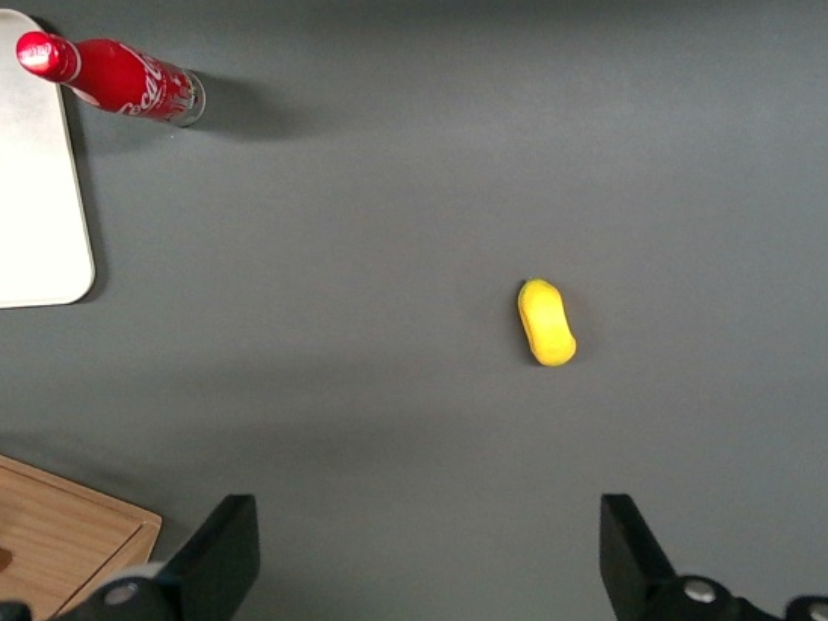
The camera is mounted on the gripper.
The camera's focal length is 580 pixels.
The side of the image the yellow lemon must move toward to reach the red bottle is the left.
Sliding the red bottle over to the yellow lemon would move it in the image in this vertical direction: down.
